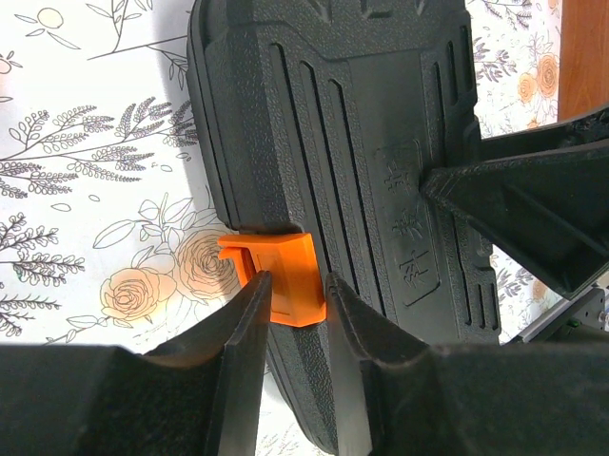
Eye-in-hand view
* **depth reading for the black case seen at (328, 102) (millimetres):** 144
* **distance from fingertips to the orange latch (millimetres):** 15
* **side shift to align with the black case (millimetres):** 12 to the right
